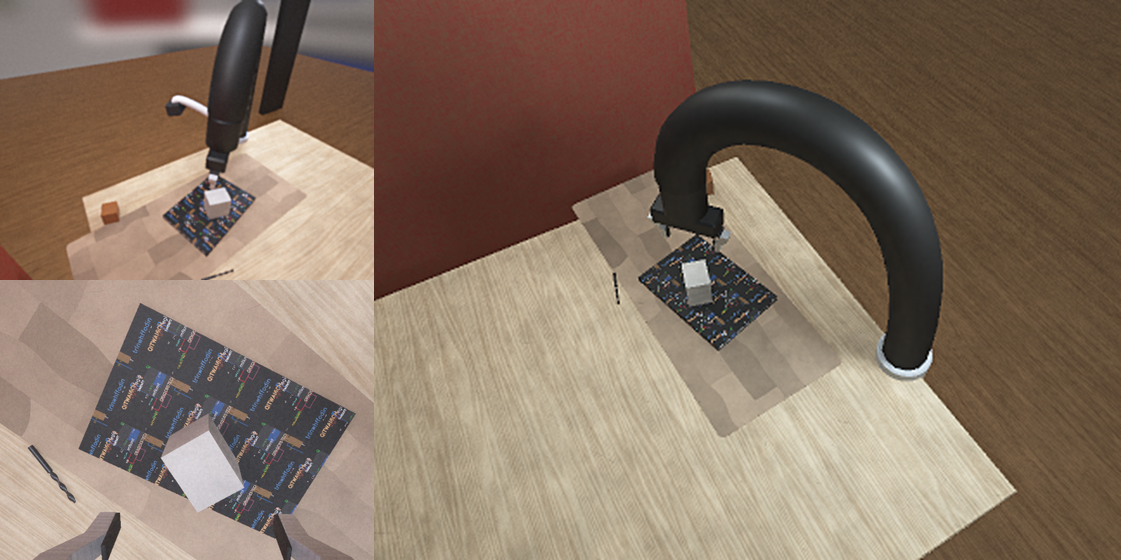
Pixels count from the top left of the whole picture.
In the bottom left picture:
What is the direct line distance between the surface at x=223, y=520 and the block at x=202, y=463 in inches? ~4.5 inches
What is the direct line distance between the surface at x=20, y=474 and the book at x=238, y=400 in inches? ~9.1 inches
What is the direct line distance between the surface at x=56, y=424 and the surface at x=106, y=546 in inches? ~7.7 inches
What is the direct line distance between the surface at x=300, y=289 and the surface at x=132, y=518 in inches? ~10.8 inches
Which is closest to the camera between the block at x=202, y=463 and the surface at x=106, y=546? the surface at x=106, y=546
